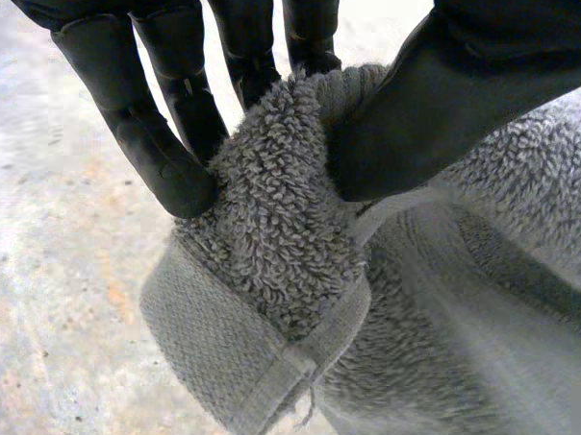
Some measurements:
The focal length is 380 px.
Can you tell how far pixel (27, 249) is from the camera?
55 centimetres
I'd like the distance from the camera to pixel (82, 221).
56 centimetres
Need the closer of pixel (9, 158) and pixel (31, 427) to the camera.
pixel (31, 427)
